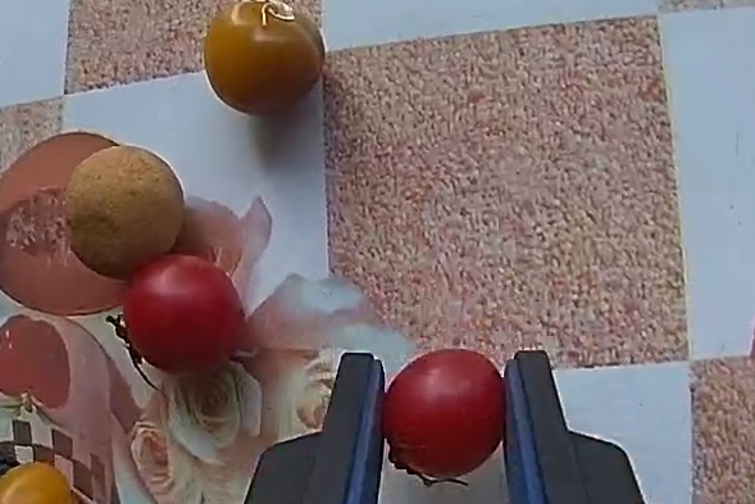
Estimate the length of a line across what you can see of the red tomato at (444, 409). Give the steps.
Real size ~ 2.0 cm
Edge pixels: (444, 349), (444, 481)
Size in the image = 481 - 349 = 132 px
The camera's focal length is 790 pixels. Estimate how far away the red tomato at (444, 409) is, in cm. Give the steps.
Depth = focal length * real size / size in the image = 790 * 2.0 / 132 = 12.0 cm
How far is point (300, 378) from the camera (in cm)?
14.6
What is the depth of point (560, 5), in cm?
14.6
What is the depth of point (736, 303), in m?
0.131
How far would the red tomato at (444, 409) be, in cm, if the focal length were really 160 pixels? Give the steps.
Depth = focal length * real size / size in the image = 160 * 2.0 / 132 = 2.4 cm
